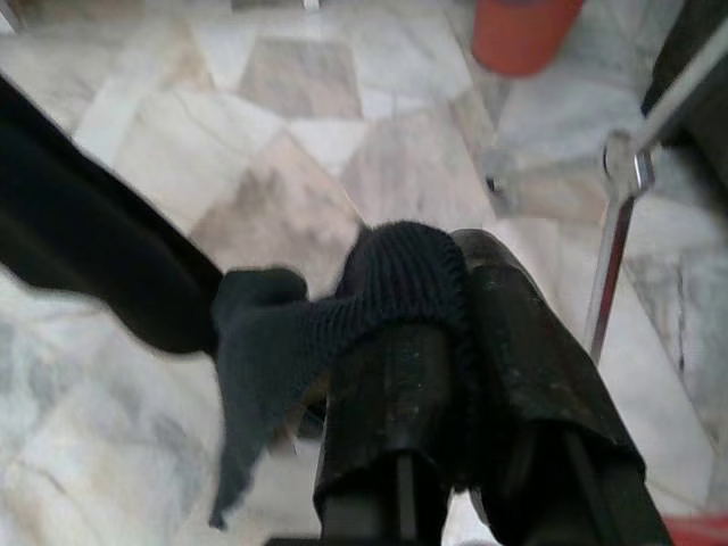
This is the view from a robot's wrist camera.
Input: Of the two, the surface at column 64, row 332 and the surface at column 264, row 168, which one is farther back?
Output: the surface at column 264, row 168
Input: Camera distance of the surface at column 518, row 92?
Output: 1.044 m
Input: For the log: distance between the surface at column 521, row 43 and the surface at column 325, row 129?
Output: 0.451 m
